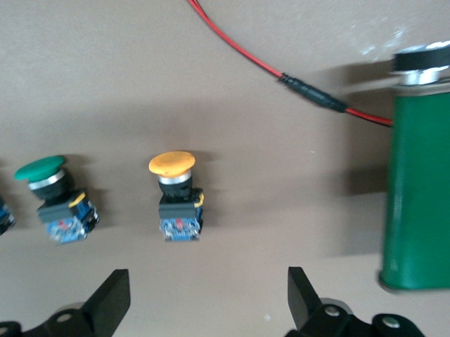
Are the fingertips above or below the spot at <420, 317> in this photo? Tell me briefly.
The fingertips appear above the spot at <420, 317> in the photo.
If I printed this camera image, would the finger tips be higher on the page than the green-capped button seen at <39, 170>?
No.
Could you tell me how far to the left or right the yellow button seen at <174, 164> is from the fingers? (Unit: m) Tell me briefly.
Should be 0.034 m to the left.
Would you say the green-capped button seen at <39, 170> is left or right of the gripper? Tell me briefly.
Hmm, left.
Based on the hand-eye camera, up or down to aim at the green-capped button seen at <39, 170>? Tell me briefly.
Shift up, then it points at the green-capped button seen at <39, 170>.
